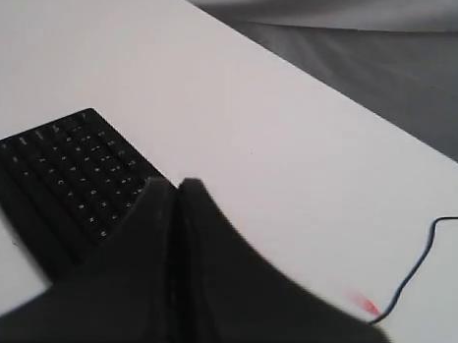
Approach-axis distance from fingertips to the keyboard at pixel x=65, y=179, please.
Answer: 318 mm
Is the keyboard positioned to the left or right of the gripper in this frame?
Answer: left
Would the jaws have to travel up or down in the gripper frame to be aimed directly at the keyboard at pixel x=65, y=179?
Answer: down
